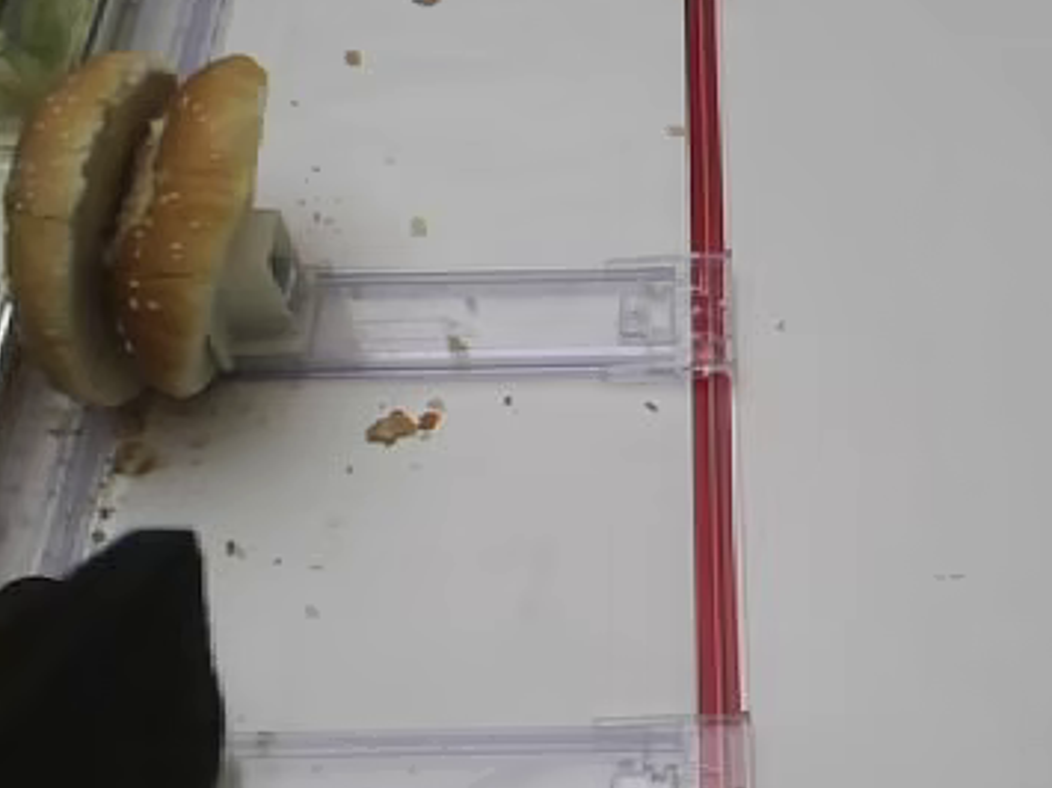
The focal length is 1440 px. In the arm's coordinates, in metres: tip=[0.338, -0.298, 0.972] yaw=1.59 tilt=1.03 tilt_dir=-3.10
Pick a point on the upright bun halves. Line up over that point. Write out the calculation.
Upright bun halves: at (131, 223)
Where the gripper would land: below the picture
Error right in the picture ≈ -0.134 m
Error up in the picture ≈ 0.163 m
Picture right, in the arm's axes = (cos(yaw), sin(yaw)) = (cos(1.59), sin(1.59)) = (-0.019, 1.000)
Picture up, in the arm's axes = (-sin(yaw), cos(yaw)) = (-1.000, -0.019)
Move = error right * picture right + error up * picture up = -0.134 * (-0.019, 1.000) + 0.163 * (-1.000, -0.019) = (-0.160, -0.137) m
Goal = tip + move = (0.338, -0.298) + (-0.160, -0.137) = (0.178, -0.435) m
Length of the move = sqrt((-0.160)^2 + (-0.137)^2) = 0.211 m
Lined up before the move (within 0.02 m)? 0.211 >= 0.02, so no
